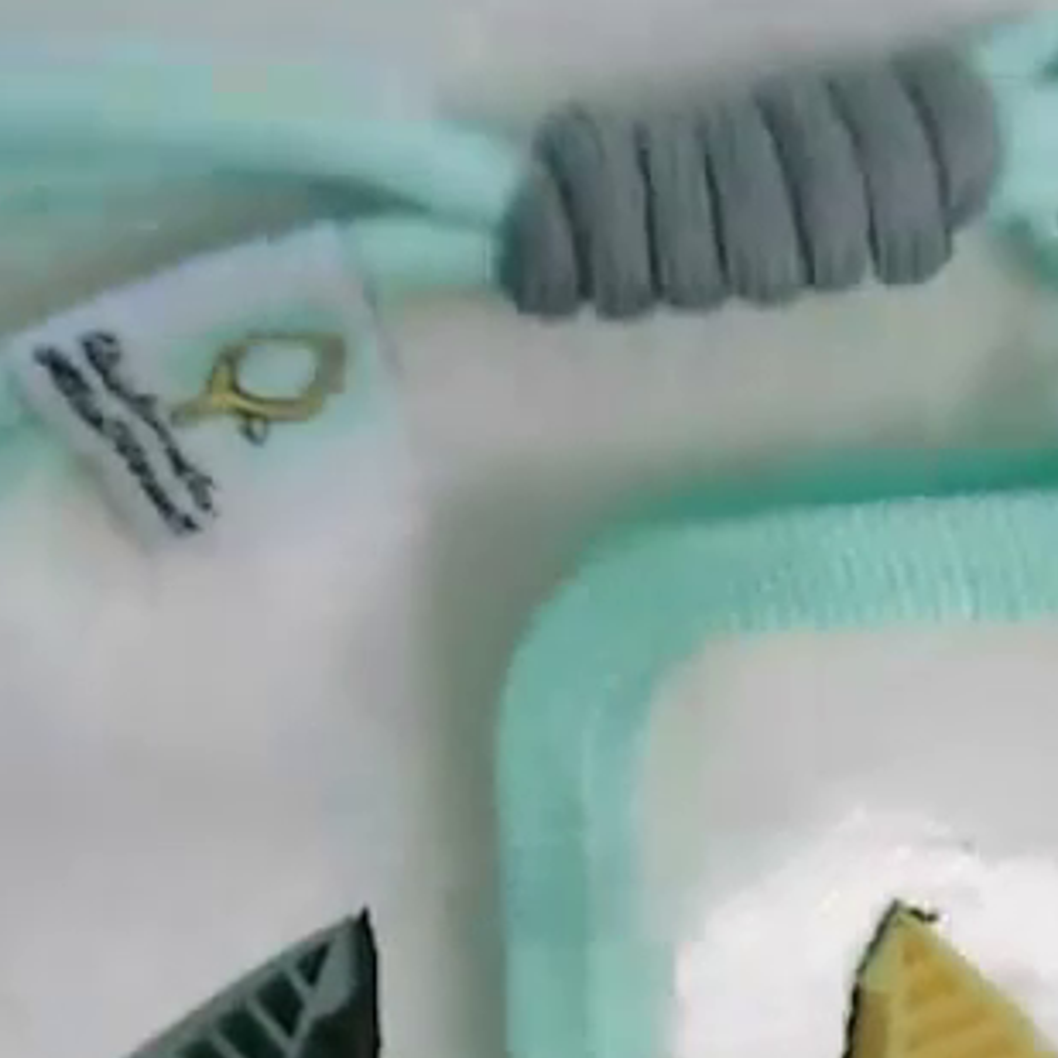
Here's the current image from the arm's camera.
<question>The grey wrap — how wide is it in reality?</question>
<answer>roughly 0.7in</answer>
<question>Camera distance of the grey wrap?</question>
<answer>roughly 5.3in</answer>
<question>Sanity check: how long is the grey wrap really?</question>
<answer>roughly 1.7in</answer>
